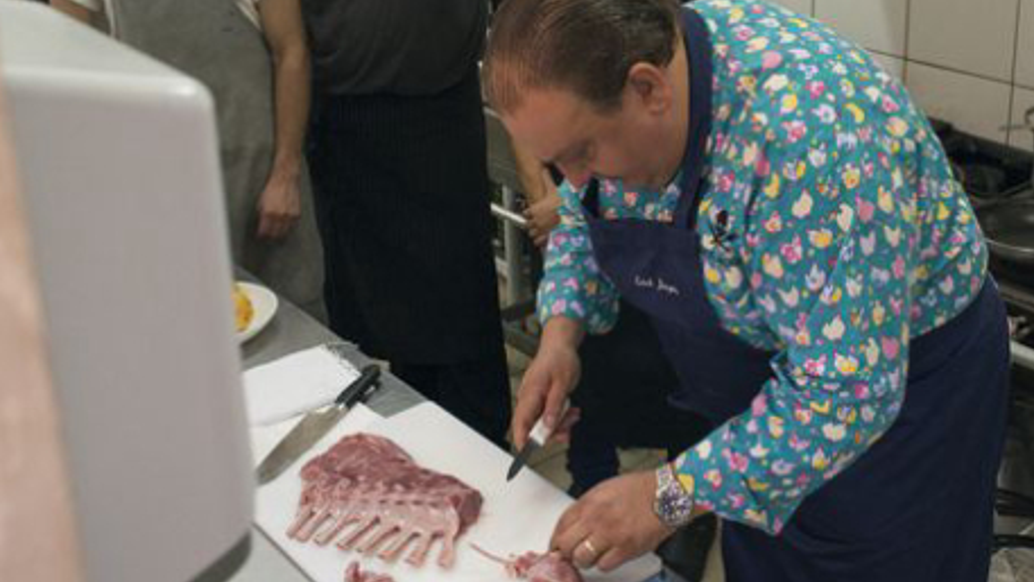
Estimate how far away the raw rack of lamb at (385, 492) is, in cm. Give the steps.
Edge pixels: (299, 472), (480, 514)
Actual size ≈ 21.0 cm
Size in the image = √((480 − 299)² + (514 − 472)²) = 186 px
Focal length ≈ 1270 px
Distance from the camera = focal length × actual size / size in the image = 1270 × 21.0 / 186 = 143.4 cm
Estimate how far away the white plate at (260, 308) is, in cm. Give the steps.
Edge pixels: (246, 281), (243, 346)
Actual size ≈ 9.9 cm
Size in the image = √((246 − 243)² + (346 − 281)²) = 65 px
Distance from the camera = focal length × actual size / size in the image = 1270 × 9.9 / 65 = 193.4 cm
